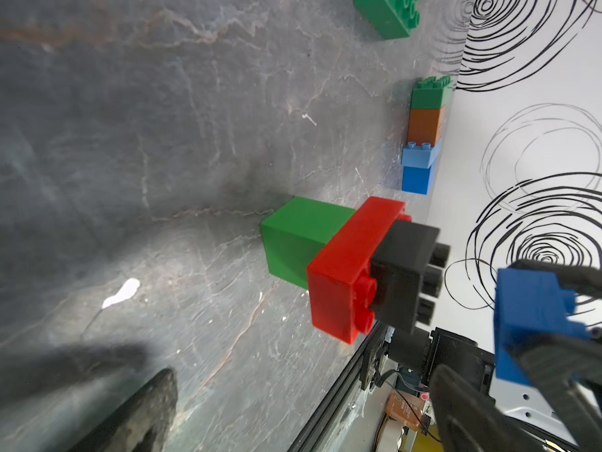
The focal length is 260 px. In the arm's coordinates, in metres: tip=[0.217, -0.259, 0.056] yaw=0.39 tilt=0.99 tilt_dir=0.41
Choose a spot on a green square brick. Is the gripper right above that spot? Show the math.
Green square brick: pixel (303, 236)
Spot straight below the gripper: (213, 322)
Offset right in the image ≈ 0.035 m
Offset up in the image ≈ 0.033 m
Image right, in the arm's axes = (cos(yaw), sin(yaw)) = (cos(0.39), sin(0.39)) = (0.925, 0.380)
Image up, in the arm's axes = (-sin(yaw), cos(yaw)) = (-0.380, 0.925)
Move = offset right · image right + offset up · image up = 0.035 · (0.925, 0.380) + 0.033 · (-0.380, 0.925) = (0.020, 0.044) m
New position = tip + move = (0.217, -0.259) + (0.020, 0.044) = (0.237, -0.215) m
Length of the move = √(0.020² + 0.044²) = 0.048 m
Lined up (within 0.02 m)? 0.048 ≥ 0.02, so no
